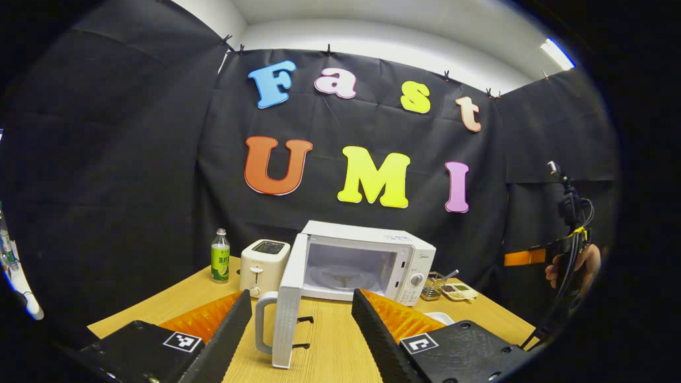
[request] How far does the point at 330,54 lie from the point of view of this shot, in centimetres? Number only.
[reply] 98.4
[request] In this image, is the point at 259,92 over 200 centimetres away from the camera? Reply YES or NO.
[reply] NO.
[request] In the actual world, the point at 343,157 is how far from the point at 448,245, in centimetres? Number only.
[reply] 72.1
[request] Camera-to-point at 479,224 range, in centimetres? Number only.
[reply] 96.1
[request] What's the camera depth reading for the point at 343,157, in centimetres? Number only.
[reply] 95.6
